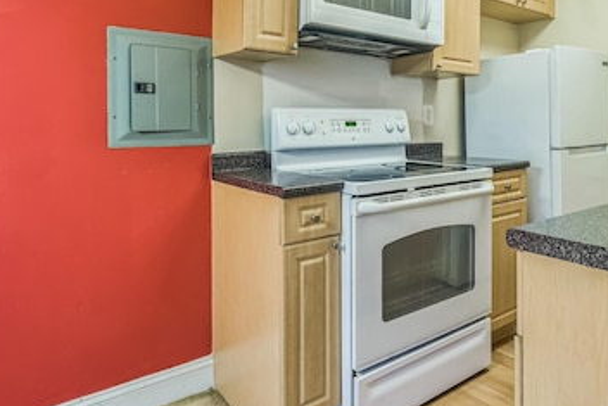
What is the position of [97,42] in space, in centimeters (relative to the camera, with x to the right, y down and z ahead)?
(-74, -61, 189)

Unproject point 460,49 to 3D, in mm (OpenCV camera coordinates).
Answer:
(843, -828, 2403)

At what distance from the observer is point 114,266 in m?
2.04

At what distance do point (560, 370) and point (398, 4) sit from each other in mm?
1708

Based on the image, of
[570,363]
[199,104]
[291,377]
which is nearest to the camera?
[570,363]

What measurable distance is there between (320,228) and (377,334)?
44 cm

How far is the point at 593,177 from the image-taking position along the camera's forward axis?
2.49 m

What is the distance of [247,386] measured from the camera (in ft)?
6.45

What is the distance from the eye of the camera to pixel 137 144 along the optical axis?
1999mm

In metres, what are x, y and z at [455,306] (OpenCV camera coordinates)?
(0.65, 0.43, 2.01)

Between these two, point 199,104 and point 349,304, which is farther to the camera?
point 199,104

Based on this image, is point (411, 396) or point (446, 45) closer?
point (411, 396)

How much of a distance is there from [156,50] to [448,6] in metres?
1.43

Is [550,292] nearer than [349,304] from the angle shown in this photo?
Yes

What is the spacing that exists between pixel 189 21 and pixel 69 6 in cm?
41

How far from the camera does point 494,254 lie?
7.55ft

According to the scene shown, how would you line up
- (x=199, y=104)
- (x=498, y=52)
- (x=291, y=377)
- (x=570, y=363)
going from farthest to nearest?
1. (x=498, y=52)
2. (x=199, y=104)
3. (x=291, y=377)
4. (x=570, y=363)

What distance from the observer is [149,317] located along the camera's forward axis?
214 centimetres

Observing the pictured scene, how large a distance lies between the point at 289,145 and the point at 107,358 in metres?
1.05

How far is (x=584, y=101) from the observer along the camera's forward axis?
2.36 meters

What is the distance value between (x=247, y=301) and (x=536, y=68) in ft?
6.03

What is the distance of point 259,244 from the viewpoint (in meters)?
1.81

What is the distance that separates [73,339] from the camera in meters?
2.01
